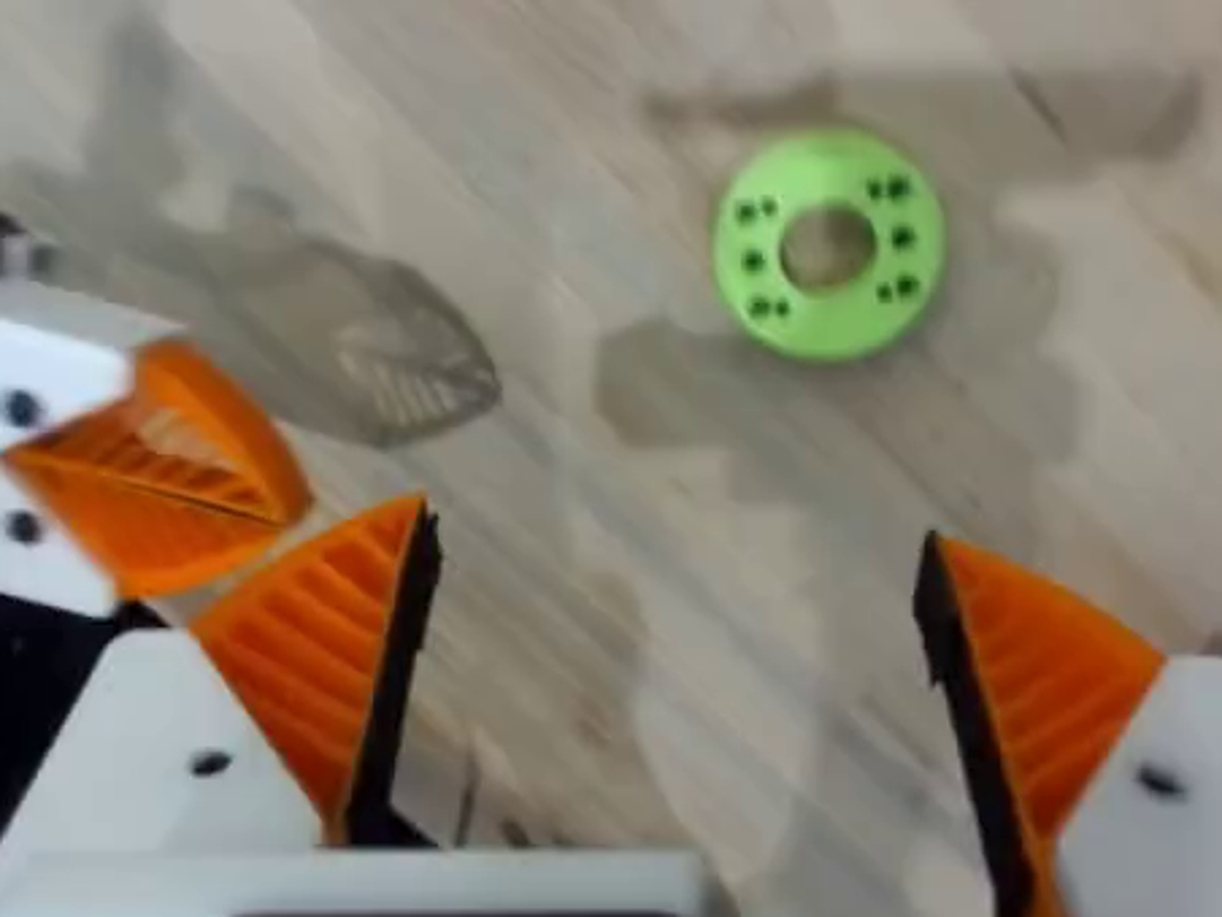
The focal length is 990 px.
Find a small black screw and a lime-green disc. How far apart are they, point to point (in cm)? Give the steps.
Small black screw: at (22, 528), depth ≈ 27.2 cm
Lime-green disc: at (823, 171), depth ≈ 37.6 cm
Difference across the image ≈ 26.8 cm
Depth difference = 37.6 − 27.2 = 10.4 cm
Distance = √(difference across the image² + depth difference²) = √(26.8² + 10.4²) = 28.7 cm
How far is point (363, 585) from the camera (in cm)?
18.0
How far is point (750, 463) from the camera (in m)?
0.435
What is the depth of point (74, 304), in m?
0.268
